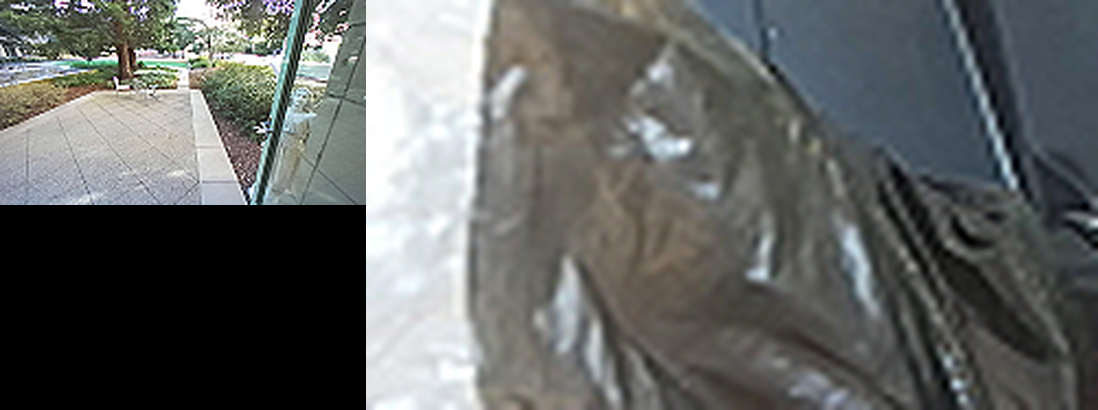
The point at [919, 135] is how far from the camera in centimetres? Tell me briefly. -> Roughly 49.7 centimetres from the viewpoint.
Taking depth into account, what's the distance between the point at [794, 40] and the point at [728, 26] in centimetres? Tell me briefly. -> Somewhere around 6.7 centimetres.
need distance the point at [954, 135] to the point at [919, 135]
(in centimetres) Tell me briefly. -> ~3.1 centimetres
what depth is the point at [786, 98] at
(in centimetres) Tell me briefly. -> That's 14.4 centimetres.
